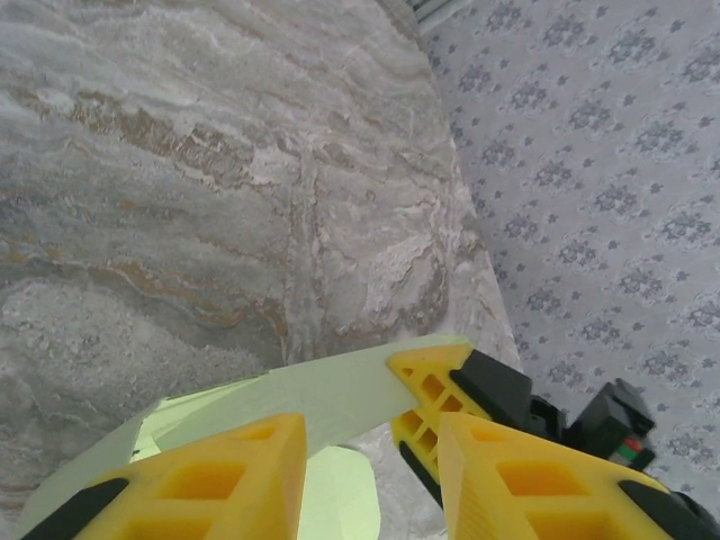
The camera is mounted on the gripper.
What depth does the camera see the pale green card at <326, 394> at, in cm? That's 17.0 cm.
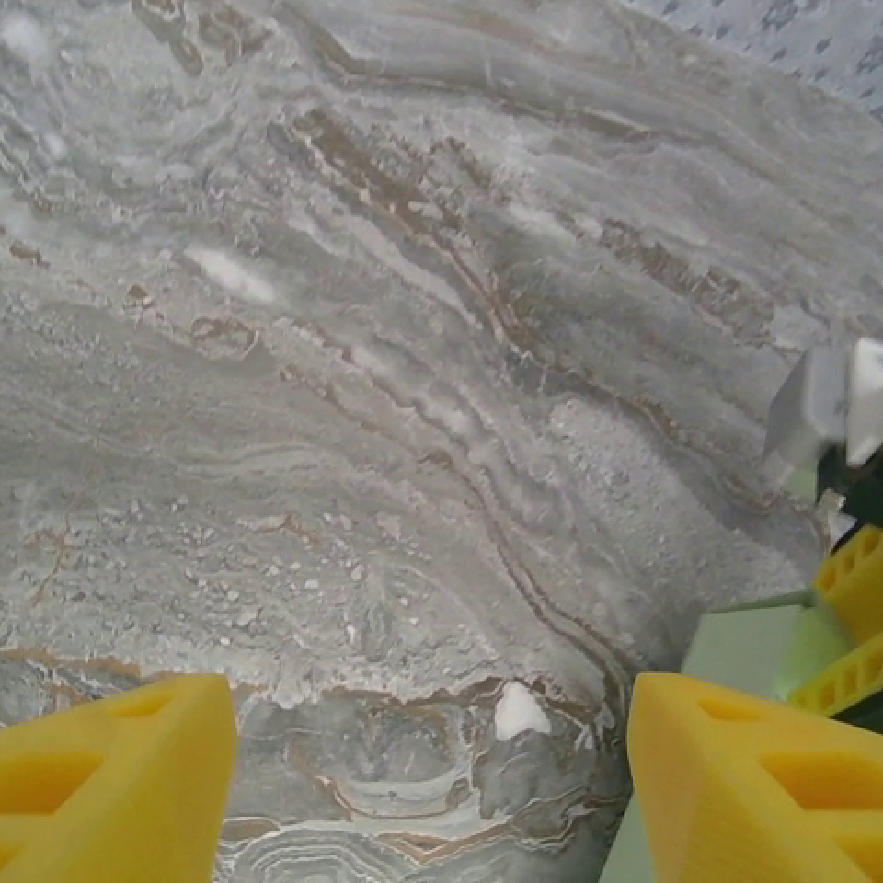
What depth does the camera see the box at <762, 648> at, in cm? That's 24.8 cm.
